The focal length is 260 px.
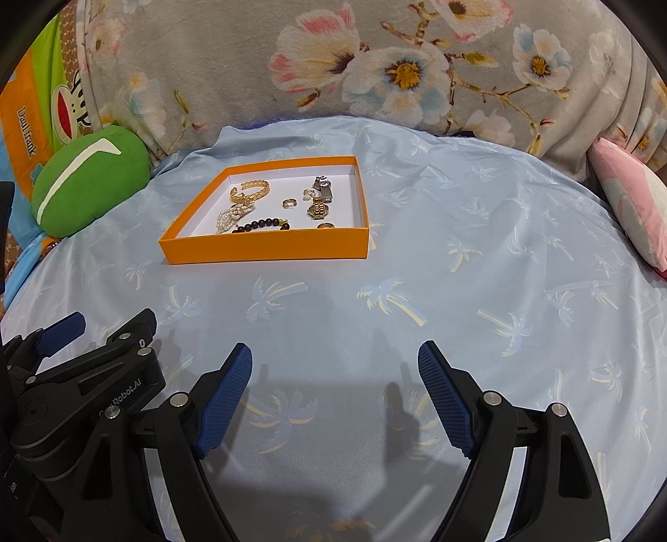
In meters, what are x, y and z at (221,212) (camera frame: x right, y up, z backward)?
(-0.149, 0.090, -0.309)

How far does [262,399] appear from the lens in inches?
5.33

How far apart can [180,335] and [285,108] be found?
1.592 ft

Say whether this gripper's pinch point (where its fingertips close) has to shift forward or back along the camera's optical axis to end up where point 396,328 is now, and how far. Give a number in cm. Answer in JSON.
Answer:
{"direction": "forward", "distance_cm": 4.2}

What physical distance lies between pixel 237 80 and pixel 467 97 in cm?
47.2

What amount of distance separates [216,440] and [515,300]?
22.5 cm

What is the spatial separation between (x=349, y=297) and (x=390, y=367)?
0.211 ft

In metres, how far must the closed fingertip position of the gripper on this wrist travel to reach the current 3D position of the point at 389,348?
0.05

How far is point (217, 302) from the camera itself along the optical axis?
194 millimetres

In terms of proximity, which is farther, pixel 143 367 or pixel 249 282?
pixel 249 282

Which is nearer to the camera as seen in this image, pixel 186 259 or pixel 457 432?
pixel 457 432

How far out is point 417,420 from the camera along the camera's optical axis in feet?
0.40

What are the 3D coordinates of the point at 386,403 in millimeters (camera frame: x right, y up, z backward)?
(29, -69, -132)

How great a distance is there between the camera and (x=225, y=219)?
29.2 cm

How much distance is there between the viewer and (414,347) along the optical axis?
0.16 metres

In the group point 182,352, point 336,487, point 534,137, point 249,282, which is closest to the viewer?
point 336,487

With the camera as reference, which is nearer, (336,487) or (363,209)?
(336,487)

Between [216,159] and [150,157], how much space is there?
0.26 metres

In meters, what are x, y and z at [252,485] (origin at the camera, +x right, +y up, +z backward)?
(-0.042, -0.105, -0.096)

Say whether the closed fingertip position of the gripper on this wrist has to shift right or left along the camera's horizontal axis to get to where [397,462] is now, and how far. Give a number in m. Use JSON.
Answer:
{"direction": "right", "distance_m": 0.031}

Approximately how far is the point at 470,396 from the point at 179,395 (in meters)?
0.10

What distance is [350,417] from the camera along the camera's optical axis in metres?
0.13

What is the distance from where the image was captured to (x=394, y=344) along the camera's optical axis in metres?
0.16

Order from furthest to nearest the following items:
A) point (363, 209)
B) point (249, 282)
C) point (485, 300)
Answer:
1. point (363, 209)
2. point (249, 282)
3. point (485, 300)

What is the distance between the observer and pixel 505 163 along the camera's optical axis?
1.159ft

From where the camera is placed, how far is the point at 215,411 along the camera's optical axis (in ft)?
0.23

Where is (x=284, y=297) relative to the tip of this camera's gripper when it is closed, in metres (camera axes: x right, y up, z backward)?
(-0.040, 0.023, -0.067)
